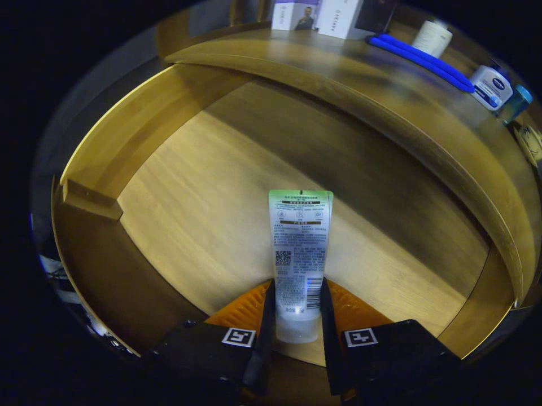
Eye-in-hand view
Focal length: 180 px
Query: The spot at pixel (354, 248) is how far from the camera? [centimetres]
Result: 15.2
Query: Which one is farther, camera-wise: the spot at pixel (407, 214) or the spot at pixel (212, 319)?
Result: spot at pixel (407, 214)
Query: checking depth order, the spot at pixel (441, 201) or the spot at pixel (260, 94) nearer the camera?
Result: spot at pixel (441, 201)
